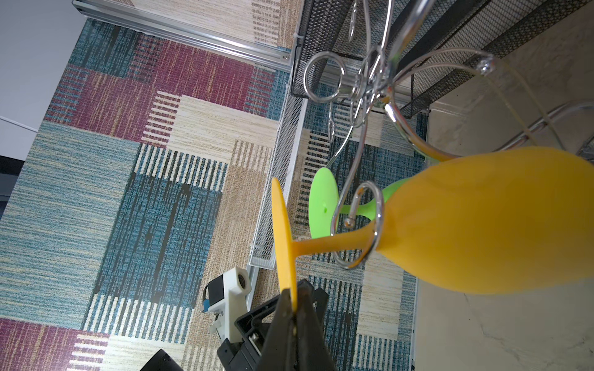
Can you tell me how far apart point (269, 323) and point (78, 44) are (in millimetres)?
751

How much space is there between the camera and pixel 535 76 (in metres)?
0.338

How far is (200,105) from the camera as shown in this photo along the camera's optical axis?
544 mm

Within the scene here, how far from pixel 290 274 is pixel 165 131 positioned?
1.831ft

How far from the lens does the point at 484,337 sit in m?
0.337

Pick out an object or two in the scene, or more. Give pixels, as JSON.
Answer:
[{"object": "yellow wine glass", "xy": [482, 218]}]

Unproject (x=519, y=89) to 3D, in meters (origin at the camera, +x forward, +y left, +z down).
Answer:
(0.358, -0.389, -0.151)

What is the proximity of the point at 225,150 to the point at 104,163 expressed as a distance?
27.5cm

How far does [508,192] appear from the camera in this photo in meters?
0.108

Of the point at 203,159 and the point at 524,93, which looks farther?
the point at 203,159

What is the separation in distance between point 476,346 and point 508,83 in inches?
16.98

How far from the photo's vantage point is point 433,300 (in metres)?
0.440

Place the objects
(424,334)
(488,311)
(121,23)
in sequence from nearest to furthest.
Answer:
(488,311) < (424,334) < (121,23)

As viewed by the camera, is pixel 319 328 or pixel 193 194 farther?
pixel 193 194

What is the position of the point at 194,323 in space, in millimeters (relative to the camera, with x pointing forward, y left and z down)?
(473, 225, 297)

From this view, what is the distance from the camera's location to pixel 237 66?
0.576 meters

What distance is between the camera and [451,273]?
0.119 m

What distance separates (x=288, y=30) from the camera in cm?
50.1
